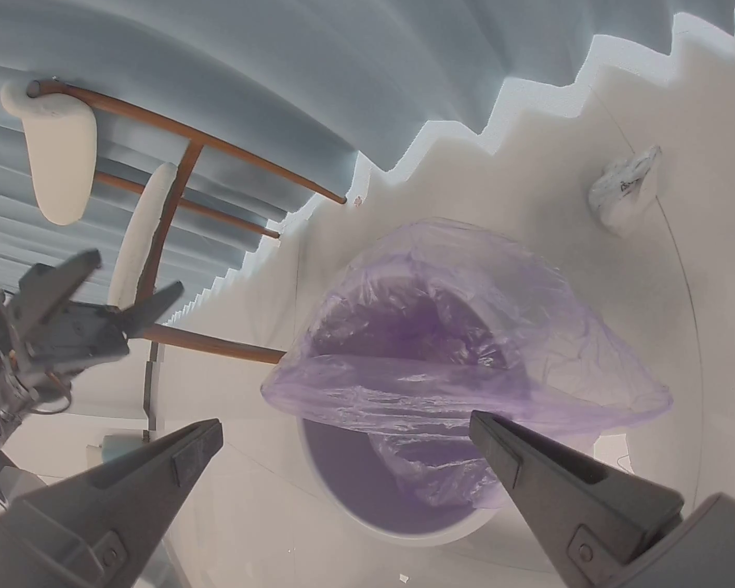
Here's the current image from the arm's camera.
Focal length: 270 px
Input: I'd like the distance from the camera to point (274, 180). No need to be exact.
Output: Along the camera's viewing axis, point (274, 180) is 67cm out.
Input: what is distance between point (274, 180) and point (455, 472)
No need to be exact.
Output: A straight line from point (274, 180) to point (455, 472) would be 74cm long.
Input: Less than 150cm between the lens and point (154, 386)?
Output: no
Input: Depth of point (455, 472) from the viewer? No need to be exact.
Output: The estimated depth of point (455, 472) from the camera is 14cm.
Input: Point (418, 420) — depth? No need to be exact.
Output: The camera sees point (418, 420) at a depth of 15cm.
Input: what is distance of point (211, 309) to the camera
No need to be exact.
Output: From the viewpoint of this photo, point (211, 309) is 131cm away.
